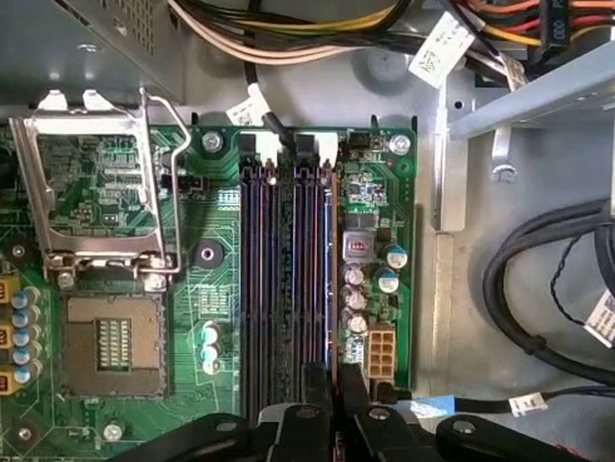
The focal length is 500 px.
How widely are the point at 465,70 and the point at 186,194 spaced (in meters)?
0.118

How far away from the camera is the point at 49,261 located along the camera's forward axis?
18.7cm

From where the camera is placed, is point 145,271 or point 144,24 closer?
point 144,24

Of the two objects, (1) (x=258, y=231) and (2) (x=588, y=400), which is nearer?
(1) (x=258, y=231)

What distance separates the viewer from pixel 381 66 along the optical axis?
0.201 meters

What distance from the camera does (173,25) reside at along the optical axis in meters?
0.181

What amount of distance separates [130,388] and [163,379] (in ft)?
0.047

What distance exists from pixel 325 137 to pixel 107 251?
92 mm

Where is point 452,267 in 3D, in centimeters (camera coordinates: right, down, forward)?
(6.1, 1.5, 21.0)

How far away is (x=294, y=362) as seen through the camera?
0.190 m

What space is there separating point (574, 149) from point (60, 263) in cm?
21.1

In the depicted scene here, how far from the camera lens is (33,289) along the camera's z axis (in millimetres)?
191

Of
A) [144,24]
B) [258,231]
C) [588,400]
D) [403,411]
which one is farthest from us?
[588,400]

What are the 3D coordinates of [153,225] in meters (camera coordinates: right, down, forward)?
(-0.060, -0.002, 0.190)

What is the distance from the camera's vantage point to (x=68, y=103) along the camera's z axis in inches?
6.55

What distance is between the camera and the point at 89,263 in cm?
18.6

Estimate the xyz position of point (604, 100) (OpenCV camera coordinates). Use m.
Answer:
(0.085, -0.037, 0.143)

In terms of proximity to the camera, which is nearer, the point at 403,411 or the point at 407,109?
the point at 403,411

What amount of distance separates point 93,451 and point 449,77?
0.681ft

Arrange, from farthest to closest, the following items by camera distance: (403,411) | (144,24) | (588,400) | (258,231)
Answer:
(588,400) > (258,231) > (144,24) > (403,411)

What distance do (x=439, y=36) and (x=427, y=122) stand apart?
0.043 meters

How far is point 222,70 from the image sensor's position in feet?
0.650

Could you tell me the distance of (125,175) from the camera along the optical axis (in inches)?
7.50
